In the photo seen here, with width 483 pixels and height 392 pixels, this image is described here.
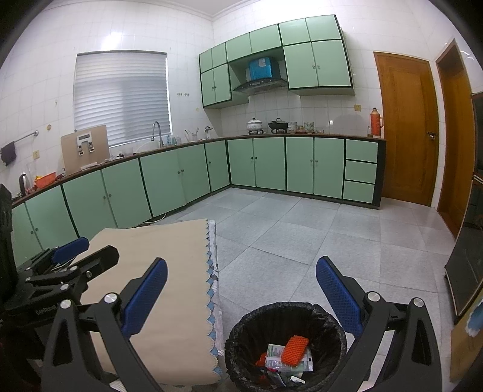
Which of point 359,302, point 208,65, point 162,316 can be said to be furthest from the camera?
point 208,65

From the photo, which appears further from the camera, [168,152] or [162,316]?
[168,152]

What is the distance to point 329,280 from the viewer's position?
9.9 centimetres

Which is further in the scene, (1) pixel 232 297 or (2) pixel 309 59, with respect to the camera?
(2) pixel 309 59

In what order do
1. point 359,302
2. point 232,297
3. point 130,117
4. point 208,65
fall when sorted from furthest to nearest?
point 208,65
point 130,117
point 232,297
point 359,302

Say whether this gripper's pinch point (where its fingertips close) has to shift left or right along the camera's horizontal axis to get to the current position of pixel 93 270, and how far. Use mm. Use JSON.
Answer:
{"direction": "left", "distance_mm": 115}

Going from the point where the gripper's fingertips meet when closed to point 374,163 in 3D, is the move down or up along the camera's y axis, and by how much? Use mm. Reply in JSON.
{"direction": "up", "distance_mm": 479}

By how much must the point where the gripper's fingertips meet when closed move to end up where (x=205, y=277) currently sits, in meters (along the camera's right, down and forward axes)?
(-0.088, 0.133, 0.284)

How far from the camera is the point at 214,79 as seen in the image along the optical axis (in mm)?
2436

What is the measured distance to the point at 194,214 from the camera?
2.067 m

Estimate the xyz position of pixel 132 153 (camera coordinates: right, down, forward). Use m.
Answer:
(-1.135, -0.540, 1.628)

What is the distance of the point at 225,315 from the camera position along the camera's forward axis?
82.1cm

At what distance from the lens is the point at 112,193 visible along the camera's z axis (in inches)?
58.35

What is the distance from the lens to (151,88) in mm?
1991

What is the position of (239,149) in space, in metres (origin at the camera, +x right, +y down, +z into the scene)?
(-0.047, -0.810, 2.561)

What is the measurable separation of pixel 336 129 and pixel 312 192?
954 mm

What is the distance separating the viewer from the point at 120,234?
64.0cm

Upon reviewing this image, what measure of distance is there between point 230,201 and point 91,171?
5.455 ft

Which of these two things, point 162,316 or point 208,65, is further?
point 208,65

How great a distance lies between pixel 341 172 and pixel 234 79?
2072 millimetres

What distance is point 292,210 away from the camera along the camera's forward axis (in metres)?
1.909

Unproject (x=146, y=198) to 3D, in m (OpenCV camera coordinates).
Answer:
(-1.025, -0.073, 1.816)

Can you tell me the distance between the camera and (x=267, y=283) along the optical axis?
1012 mm

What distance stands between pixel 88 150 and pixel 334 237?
244.7 centimetres

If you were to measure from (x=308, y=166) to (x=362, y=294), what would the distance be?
7.067ft

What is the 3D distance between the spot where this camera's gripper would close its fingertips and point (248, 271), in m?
1.067

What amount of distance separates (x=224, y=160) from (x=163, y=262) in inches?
106.39
